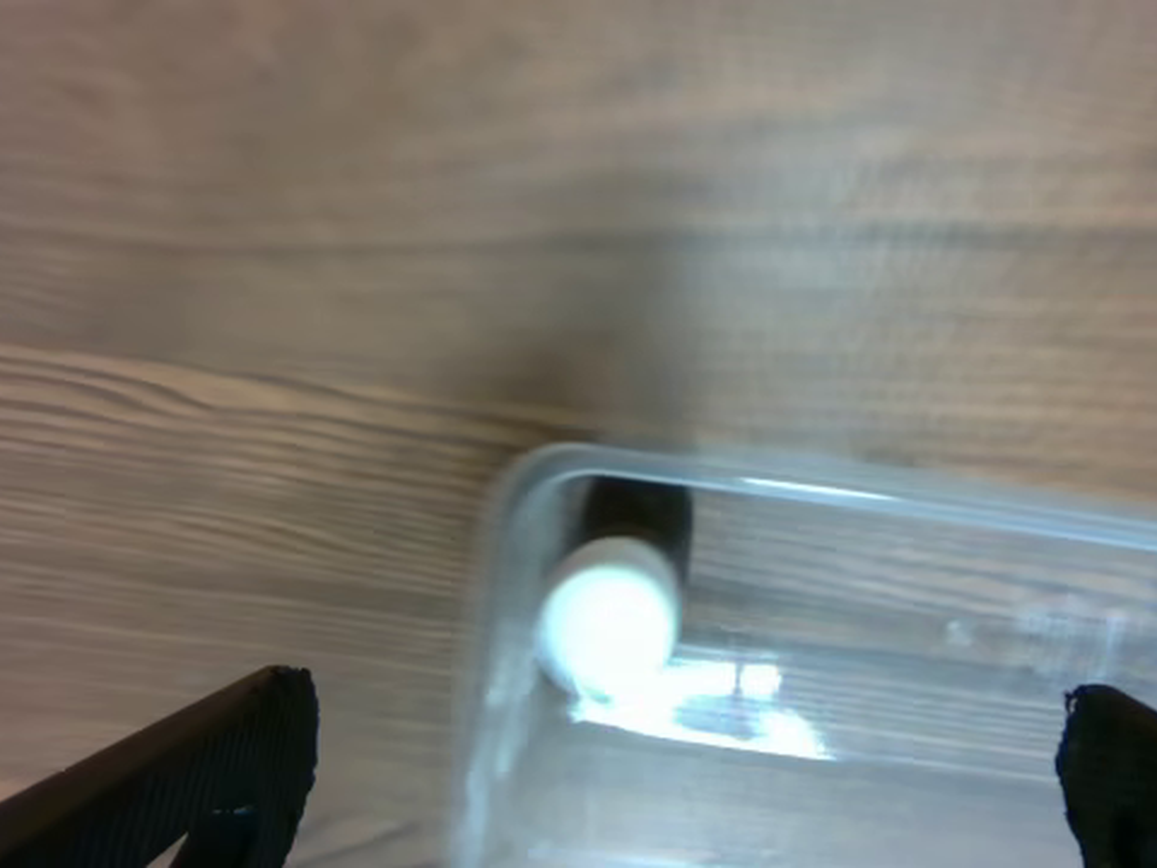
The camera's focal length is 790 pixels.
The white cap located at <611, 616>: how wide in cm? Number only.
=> 2.9
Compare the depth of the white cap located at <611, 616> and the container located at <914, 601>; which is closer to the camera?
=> white cap
